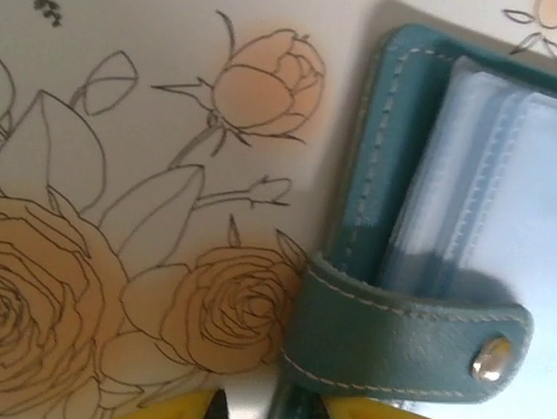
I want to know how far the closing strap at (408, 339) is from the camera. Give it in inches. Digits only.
3.2
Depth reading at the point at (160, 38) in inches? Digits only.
2.8
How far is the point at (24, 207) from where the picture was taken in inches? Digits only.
2.7
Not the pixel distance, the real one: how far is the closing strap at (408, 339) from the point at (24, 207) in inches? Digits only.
2.6
